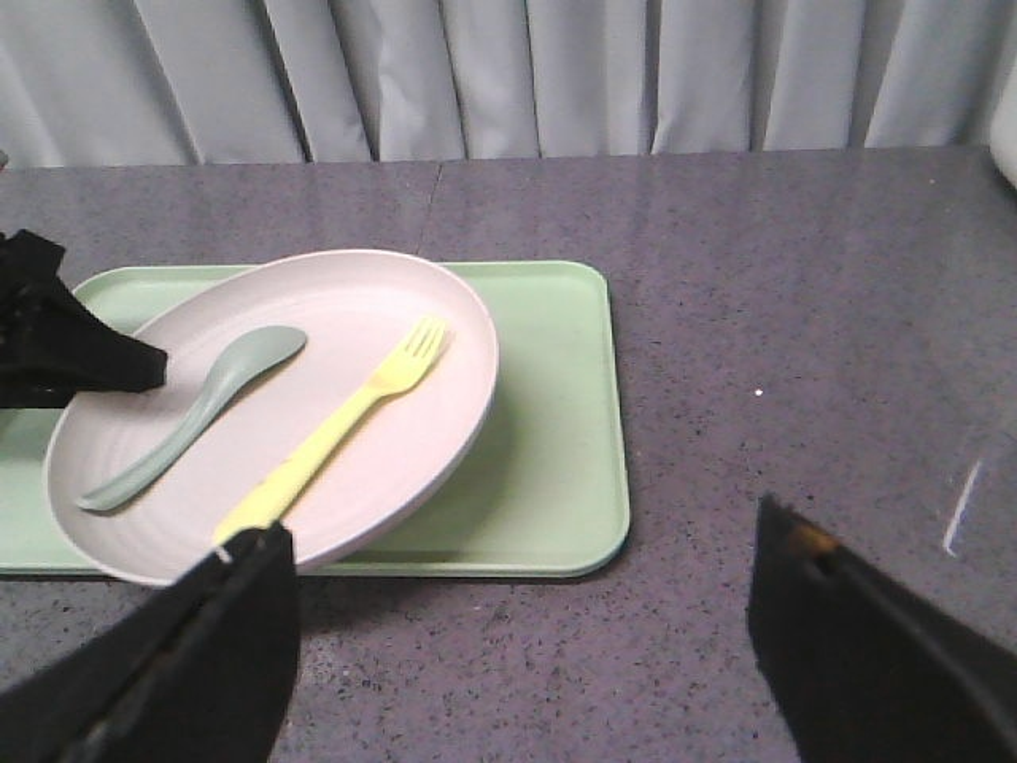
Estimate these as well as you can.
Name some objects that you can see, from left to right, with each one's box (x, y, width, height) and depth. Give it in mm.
- green tray: [0, 261, 629, 316]; 405 mm
- gray curtain: [0, 0, 1017, 167]; 714 mm
- gray-green spoon: [76, 326, 231, 186]; 483 mm
- yellow fork: [213, 316, 232, 229]; 459 mm

